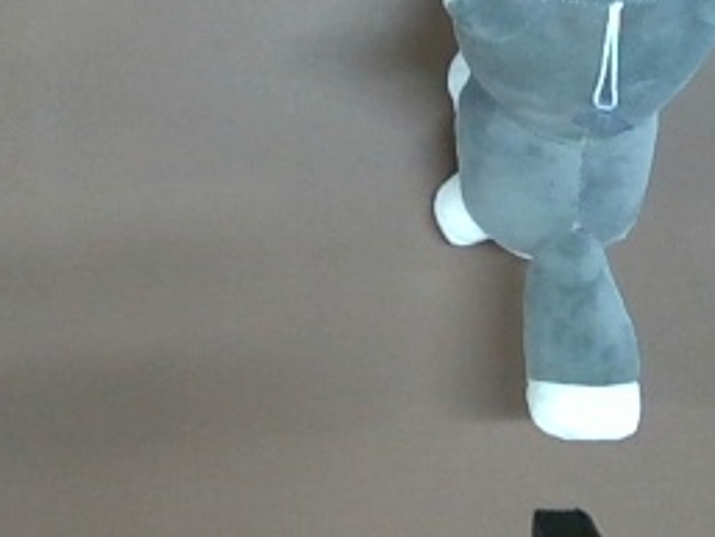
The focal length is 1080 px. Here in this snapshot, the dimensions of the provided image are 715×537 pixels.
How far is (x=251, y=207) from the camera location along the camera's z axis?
0.604m

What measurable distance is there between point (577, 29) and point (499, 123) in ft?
0.269

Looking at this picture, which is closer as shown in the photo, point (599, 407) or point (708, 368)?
point (599, 407)

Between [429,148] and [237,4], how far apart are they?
134mm

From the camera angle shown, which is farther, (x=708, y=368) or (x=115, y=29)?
(x=708, y=368)

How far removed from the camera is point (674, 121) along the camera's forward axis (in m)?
0.610

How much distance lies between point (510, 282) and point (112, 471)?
0.822ft

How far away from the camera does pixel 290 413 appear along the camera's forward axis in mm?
625

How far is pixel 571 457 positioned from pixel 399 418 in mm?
101

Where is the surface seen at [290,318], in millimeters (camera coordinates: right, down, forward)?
(-39, 27, 616)

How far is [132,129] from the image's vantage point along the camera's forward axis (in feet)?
1.941

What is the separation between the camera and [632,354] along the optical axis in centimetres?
52.6

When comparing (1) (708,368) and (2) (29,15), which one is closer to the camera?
(2) (29,15)

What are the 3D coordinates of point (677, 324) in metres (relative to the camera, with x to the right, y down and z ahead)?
(0.180, 0.030, 0.630)

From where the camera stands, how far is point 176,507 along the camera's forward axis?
2.067 feet

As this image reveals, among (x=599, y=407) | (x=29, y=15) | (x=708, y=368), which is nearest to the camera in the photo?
(x=599, y=407)

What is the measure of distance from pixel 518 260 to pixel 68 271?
0.834 ft

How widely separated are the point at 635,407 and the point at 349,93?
8.75 inches

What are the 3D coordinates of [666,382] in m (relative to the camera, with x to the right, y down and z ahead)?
(0.174, 0.063, 0.636)

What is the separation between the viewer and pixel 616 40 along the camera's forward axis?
1.466 ft

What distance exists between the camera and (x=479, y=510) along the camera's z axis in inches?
25.28

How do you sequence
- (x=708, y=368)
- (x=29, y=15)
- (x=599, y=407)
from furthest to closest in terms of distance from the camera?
(x=708, y=368) > (x=29, y=15) > (x=599, y=407)

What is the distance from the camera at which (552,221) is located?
20.85 inches
